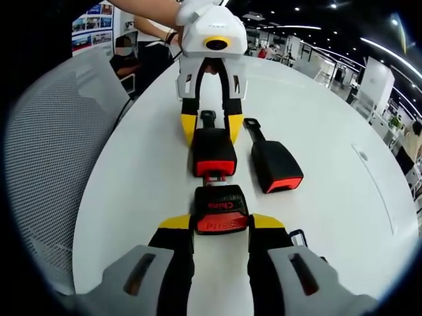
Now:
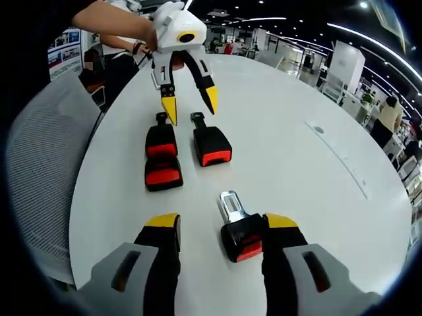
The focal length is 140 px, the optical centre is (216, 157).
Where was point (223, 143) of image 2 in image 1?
[293, 166]
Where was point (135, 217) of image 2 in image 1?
hidden
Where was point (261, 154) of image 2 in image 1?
[320, 180]
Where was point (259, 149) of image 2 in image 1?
[318, 174]
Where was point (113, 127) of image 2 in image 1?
[144, 119]
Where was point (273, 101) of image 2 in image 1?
[321, 116]
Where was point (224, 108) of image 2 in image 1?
[277, 117]
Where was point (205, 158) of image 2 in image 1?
[273, 184]
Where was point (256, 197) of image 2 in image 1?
[317, 233]
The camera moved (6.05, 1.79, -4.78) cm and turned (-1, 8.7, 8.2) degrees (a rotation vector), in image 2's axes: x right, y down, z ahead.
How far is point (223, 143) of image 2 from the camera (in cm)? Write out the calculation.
In image 1: (293, 166)
Lens distortion: too large to triangulate
Depth by eye ≈ 21.4 cm
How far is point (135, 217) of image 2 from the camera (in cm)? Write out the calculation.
In image 1: hidden, so can't triangulate
Depth by eye ≈ 15.0 cm
